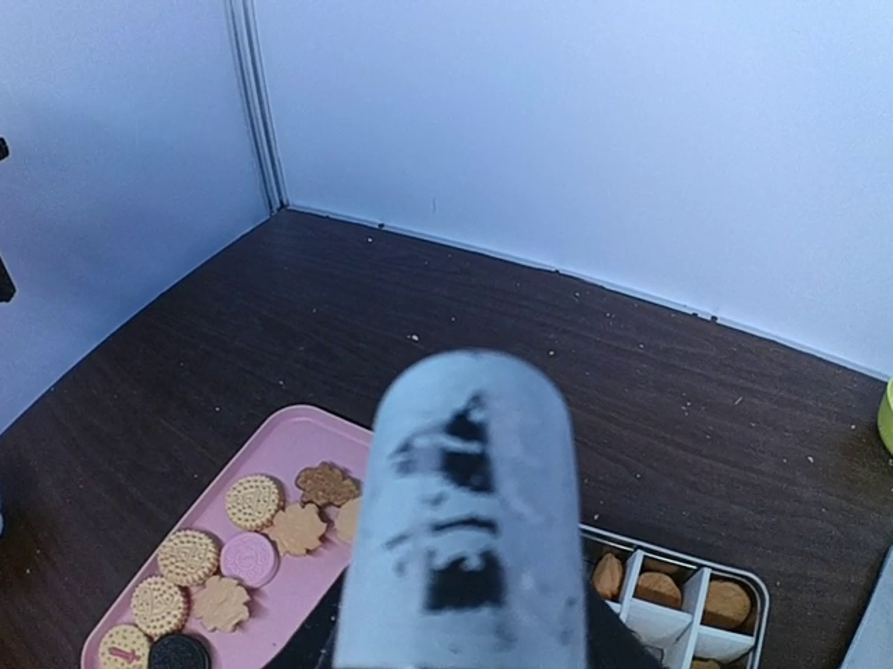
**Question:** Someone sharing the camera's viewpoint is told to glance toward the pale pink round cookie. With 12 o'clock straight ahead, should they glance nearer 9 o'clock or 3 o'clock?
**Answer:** 9 o'clock

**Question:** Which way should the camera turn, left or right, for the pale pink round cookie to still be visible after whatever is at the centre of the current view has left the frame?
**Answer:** left

